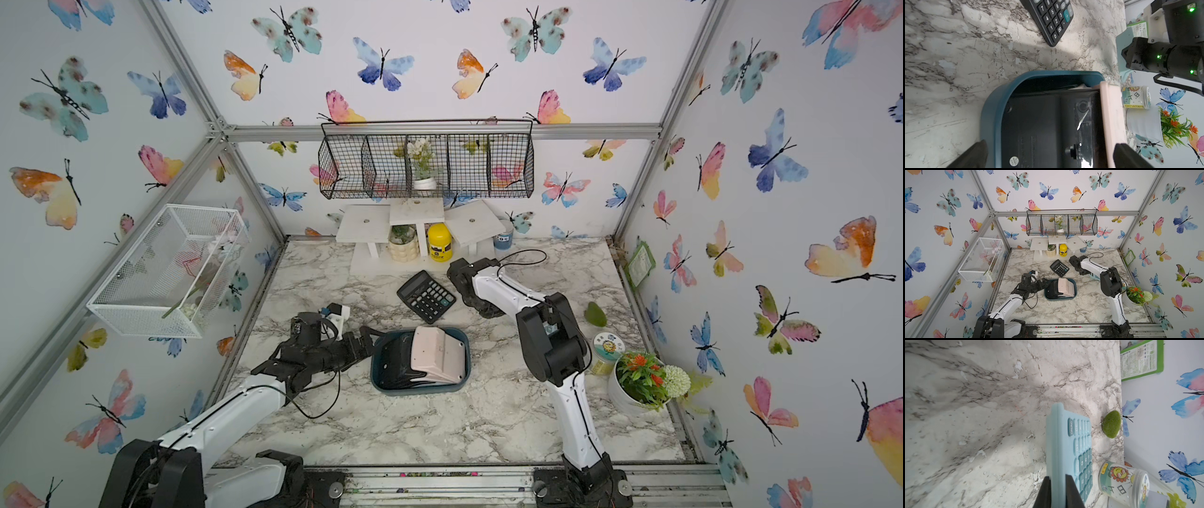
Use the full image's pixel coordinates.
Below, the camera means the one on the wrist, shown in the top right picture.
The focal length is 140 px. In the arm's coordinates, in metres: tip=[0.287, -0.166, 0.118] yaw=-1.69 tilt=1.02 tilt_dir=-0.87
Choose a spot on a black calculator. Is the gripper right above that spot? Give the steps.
Black calculator: at (1044, 0)
Where the gripper would land: (1000, 134)
Error right in the picture ≈ 0.067 m
Error up in the picture ≈ 0.185 m
Picture right, in the arm's axes = (cos(yaw), sin(yaw)) = (cos(-1.69), sin(-1.69)) = (-0.119, -0.993)
Picture up, in the arm's axes = (-sin(yaw), cos(yaw)) = (0.993, -0.119)
Move = error right × picture right + error up × picture up = 0.067 × (-0.119, -0.993) + 0.185 × (0.993, -0.119) = (0.176, -0.089) m
New position = tip + move = (0.287, -0.166) + (0.176, -0.089) = (0.463, -0.255) m
Length of the move = √(0.176² + (-0.089)²) = 0.197 m
Lined up (within 0.02 m)? 0.197 ≥ 0.02, so no
